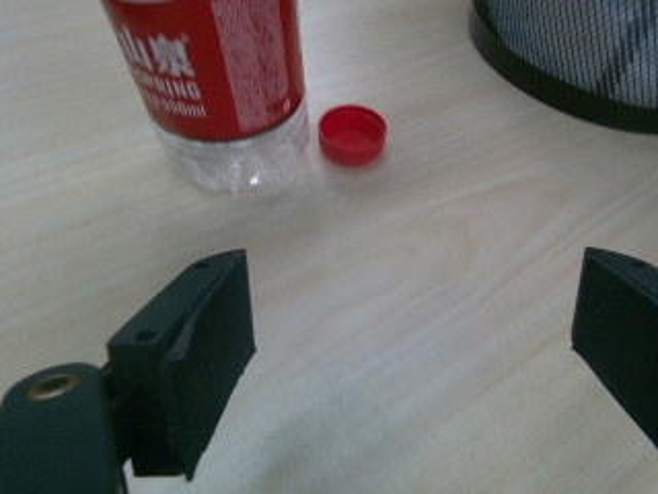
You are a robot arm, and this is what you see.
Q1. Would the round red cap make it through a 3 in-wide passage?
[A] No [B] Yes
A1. [B] Yes

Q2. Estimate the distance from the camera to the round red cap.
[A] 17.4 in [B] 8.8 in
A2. [B] 8.8 in

